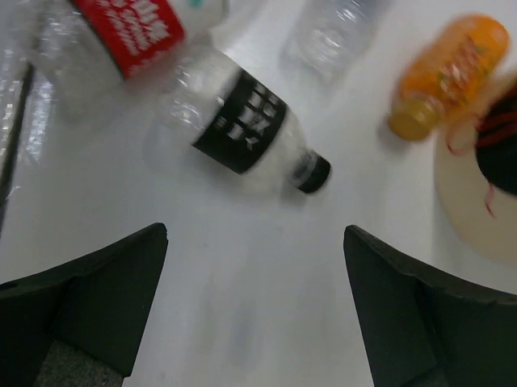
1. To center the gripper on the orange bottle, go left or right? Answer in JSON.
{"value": "right"}
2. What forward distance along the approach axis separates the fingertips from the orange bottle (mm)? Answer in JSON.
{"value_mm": 159}
